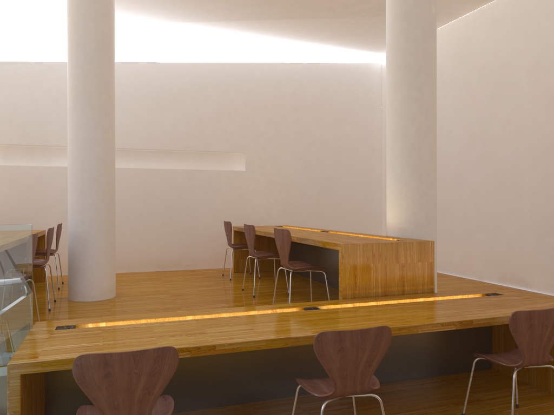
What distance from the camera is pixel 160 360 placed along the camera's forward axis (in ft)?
6.13

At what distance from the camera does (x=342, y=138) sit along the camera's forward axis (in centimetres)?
735

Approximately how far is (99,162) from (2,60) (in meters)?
2.72

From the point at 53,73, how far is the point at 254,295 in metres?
3.91

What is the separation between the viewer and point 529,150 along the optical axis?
4887 mm

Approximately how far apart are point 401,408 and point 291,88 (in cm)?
514

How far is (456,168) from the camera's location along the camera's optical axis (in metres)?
5.93

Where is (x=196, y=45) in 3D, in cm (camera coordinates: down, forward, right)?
(-229, 674, -114)

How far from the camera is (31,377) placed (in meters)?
2.23

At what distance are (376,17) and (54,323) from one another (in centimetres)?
504

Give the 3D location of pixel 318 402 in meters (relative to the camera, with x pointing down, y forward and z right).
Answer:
(1.23, 3.04, 0.26)

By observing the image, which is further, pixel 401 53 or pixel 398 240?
pixel 401 53

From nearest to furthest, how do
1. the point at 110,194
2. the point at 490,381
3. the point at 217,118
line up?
1. the point at 490,381
2. the point at 110,194
3. the point at 217,118

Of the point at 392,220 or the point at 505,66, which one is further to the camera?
the point at 505,66

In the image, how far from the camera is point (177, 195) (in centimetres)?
655

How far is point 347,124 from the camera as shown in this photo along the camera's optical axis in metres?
7.37

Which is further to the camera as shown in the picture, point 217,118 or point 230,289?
point 217,118

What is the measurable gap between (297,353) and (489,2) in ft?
14.9

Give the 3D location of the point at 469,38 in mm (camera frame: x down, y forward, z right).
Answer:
(-2010, 5705, 2293)

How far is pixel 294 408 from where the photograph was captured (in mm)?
2400

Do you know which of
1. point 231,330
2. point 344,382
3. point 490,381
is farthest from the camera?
point 490,381

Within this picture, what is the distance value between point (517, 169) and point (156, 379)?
4489 mm

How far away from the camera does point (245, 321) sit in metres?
2.65
